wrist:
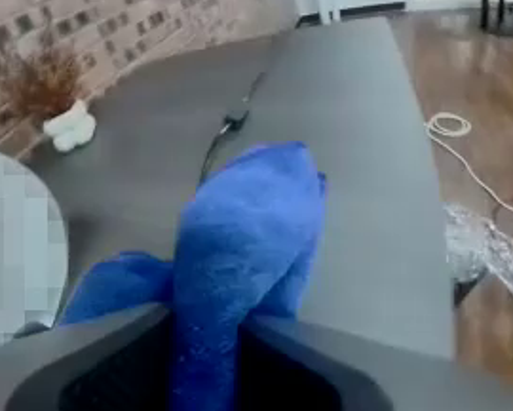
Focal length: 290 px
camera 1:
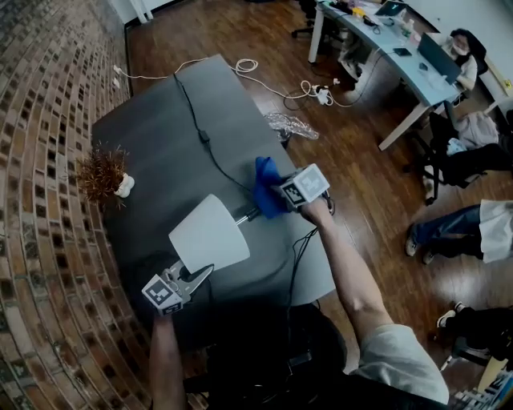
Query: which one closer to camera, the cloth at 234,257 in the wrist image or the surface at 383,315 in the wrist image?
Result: cloth at 234,257 in the wrist image
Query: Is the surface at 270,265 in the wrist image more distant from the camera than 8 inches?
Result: No
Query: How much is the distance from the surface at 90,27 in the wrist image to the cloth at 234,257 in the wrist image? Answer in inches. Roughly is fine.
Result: 37
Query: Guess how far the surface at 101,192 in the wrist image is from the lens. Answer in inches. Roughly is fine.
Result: 15
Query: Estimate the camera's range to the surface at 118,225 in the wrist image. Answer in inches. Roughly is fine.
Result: 13
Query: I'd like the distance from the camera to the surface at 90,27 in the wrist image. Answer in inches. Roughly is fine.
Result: 27
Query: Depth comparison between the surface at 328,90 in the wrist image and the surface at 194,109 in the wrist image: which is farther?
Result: surface at 194,109 in the wrist image
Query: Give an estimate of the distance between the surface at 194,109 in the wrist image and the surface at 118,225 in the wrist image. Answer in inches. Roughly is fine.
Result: 11
